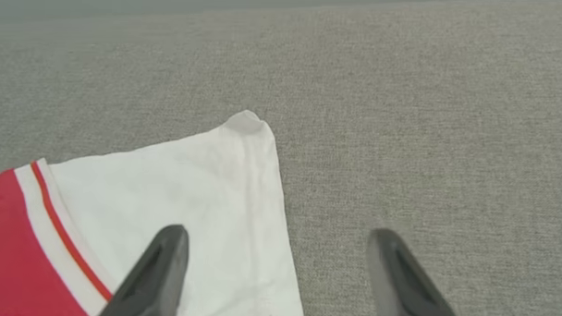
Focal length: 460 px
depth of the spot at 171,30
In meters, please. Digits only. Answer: 0.367
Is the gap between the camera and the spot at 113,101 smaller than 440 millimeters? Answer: Yes.
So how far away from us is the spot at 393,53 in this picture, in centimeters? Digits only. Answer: 30.8
